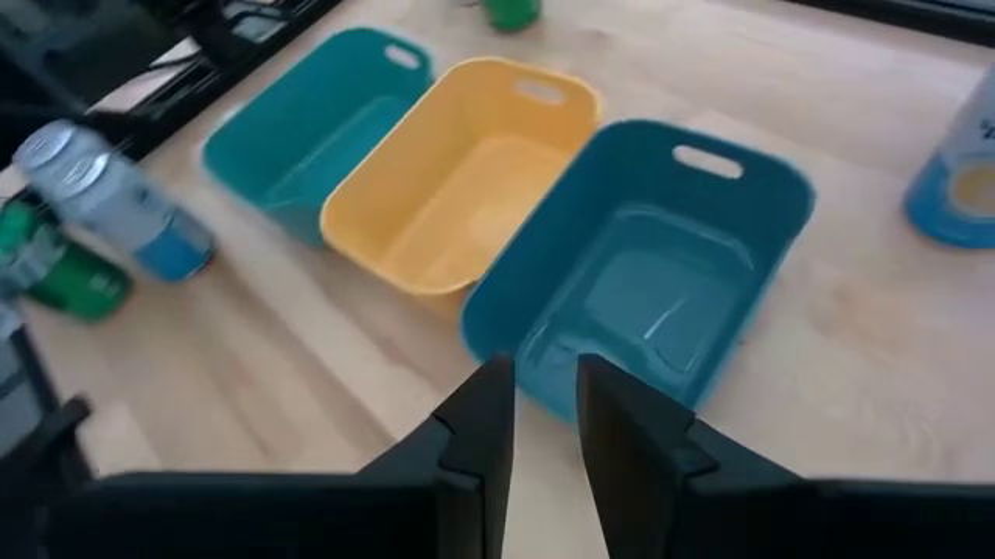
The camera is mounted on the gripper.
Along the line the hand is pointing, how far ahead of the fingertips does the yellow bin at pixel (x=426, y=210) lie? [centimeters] 34.9 cm ahead.
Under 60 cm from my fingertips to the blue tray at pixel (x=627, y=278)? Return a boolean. True
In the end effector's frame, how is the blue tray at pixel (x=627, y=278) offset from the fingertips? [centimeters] In the end effector's own frame, reaching the blue tray at pixel (x=627, y=278) takes a move of 8.3 cm to the right, 7.1 cm down and 25.2 cm forward.
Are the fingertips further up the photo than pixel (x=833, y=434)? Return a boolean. True.
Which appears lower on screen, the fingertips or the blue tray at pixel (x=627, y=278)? In the photo, the fingertips appear lower than the blue tray at pixel (x=627, y=278).
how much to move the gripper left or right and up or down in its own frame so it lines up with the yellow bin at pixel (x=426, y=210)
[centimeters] The gripper should go 7.6 cm to the left and 4.1 cm down.
